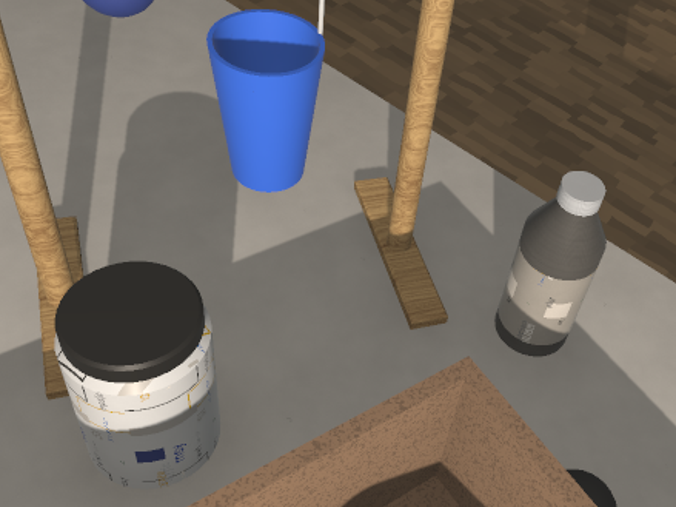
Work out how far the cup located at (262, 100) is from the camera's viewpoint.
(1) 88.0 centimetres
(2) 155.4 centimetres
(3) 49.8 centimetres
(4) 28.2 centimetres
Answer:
3
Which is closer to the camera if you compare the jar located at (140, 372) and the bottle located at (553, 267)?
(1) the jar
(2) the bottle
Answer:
1
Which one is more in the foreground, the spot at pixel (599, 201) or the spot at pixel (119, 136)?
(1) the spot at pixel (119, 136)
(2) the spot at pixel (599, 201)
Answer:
2
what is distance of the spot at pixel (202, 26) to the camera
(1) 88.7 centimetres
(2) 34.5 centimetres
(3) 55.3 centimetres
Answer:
1
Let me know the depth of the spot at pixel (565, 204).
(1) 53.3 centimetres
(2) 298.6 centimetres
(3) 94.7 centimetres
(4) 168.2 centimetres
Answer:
1
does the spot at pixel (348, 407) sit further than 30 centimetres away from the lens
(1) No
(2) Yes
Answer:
2
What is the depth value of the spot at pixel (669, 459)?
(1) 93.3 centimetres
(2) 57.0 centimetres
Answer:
2
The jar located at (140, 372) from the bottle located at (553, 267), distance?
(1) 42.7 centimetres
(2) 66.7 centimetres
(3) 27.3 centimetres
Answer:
3
